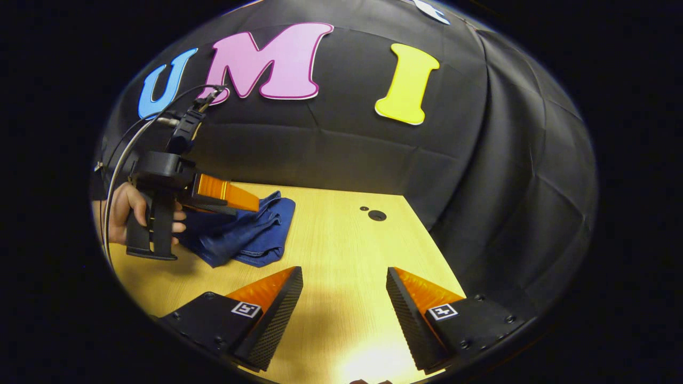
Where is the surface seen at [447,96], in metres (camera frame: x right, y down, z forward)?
(0.320, -0.345, 0.362)

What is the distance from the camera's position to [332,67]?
309 millimetres

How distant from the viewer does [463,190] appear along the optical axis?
22.22 inches

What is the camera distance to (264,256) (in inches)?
11.84

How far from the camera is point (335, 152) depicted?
48.3 centimetres

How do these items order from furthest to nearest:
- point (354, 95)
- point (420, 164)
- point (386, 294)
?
point (420, 164) → point (354, 95) → point (386, 294)

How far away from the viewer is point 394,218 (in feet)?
1.587

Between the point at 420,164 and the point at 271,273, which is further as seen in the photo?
the point at 420,164

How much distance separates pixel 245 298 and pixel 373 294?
252 millimetres

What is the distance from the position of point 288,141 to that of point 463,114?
22.61 inches

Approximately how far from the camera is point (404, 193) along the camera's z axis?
0.607m

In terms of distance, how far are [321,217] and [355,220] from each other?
93 mm

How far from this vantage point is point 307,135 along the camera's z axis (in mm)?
440

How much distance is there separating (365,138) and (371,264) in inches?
14.60

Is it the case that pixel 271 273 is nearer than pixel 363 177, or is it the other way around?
pixel 271 273

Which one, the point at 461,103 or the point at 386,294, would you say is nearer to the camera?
the point at 386,294

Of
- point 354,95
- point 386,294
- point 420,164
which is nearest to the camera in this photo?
point 386,294

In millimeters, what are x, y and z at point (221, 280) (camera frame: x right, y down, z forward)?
(-232, 183, 227)

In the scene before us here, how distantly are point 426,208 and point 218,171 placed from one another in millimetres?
833

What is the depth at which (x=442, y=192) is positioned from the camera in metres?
0.608

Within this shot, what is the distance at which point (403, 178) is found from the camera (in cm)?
55.7

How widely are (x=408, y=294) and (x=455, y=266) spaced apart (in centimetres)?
73.4

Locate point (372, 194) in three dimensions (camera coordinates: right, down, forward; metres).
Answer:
(0.105, -0.007, 0.601)
